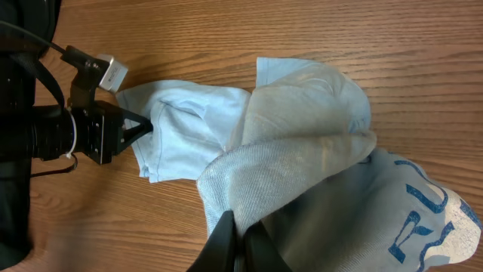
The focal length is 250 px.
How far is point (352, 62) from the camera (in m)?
0.294
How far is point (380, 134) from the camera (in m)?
0.288
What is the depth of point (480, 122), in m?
0.255
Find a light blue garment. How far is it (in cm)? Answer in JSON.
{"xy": [195, 112], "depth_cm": 36.7}
